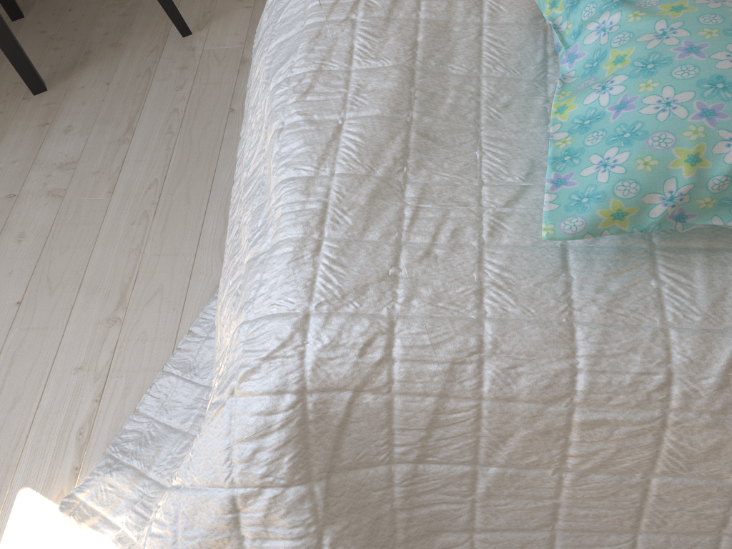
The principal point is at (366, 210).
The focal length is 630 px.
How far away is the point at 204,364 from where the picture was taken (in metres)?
1.11

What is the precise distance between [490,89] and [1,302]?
1054 millimetres

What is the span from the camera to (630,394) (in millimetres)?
554

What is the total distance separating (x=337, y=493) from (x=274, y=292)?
0.20 metres

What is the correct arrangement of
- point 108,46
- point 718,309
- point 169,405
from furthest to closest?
point 108,46 → point 169,405 → point 718,309

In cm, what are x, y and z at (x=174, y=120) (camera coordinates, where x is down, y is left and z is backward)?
(-22, 46, -152)

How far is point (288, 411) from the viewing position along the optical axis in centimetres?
58

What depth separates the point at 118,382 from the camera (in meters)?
1.13

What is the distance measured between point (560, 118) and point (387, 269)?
23 cm

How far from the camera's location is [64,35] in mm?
1770

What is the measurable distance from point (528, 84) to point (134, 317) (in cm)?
85

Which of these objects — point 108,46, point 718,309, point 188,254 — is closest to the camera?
point 718,309

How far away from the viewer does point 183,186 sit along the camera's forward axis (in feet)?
4.56

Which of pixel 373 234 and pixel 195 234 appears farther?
pixel 195 234

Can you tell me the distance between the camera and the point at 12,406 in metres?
1.12

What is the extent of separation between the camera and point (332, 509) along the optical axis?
1.92ft

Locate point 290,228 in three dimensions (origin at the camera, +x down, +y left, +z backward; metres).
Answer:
(0.02, 0.08, -0.66)

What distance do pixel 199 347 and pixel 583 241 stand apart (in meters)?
0.76

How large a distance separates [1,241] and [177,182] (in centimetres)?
39

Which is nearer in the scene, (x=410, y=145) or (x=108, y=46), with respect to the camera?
(x=410, y=145)

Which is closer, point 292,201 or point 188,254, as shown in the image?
point 292,201

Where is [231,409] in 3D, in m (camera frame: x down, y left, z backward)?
(0.19, 0.13, -0.61)

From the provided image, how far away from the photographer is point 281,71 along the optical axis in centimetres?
82
